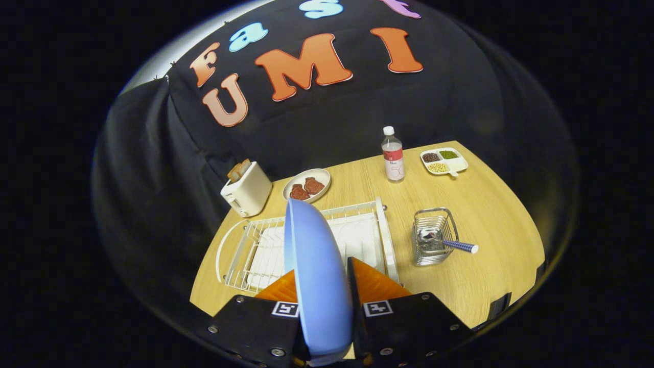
**Okay, the divided snack dish seen at (444,161) versus the white toaster seen at (247,189): which one's closer to the camera?**
the divided snack dish

**What's the straight distance from the divided snack dish seen at (444,161) over to the white toaster seen at (247,189)? Write numbers in words.**
sixty-nine centimetres

**How far does point (203,191) lie from the point of view of this shot? Write numbers in words.**
eighty centimetres

**Hey, which is nearer the camera, the dish rack seen at (359,240) or point (197,226)?**
the dish rack seen at (359,240)

